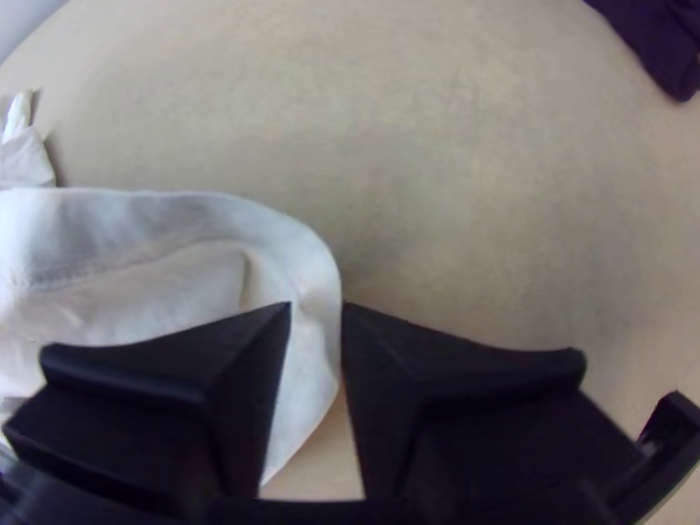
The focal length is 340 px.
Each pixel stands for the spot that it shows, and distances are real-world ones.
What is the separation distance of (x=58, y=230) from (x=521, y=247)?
0.756 ft

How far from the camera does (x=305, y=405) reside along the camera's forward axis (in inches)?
4.71

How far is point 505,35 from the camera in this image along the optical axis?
13.1cm

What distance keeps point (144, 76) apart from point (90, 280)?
13.8 centimetres

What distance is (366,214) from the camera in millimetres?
132

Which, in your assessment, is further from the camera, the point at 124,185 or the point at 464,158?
the point at 124,185

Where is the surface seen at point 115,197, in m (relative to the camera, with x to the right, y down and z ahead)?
(-0.114, -0.029, 0.131)

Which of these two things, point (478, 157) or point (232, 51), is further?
point (232, 51)

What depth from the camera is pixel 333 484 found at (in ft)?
0.40

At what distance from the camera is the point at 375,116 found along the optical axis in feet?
0.45

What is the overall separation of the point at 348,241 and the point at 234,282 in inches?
1.97

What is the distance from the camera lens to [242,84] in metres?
0.15

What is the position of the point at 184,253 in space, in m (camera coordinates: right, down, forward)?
(-0.075, -0.003, 0.138)

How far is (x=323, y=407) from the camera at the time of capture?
11.9cm

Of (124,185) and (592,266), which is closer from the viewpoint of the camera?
(592,266)

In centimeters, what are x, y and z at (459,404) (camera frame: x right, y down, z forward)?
(1.6, 2.0, 4.3)

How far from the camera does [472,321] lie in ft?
0.40

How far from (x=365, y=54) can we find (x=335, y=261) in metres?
0.10

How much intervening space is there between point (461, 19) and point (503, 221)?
11.1 cm

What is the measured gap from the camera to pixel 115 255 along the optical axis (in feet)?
0.46

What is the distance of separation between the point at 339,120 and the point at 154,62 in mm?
146
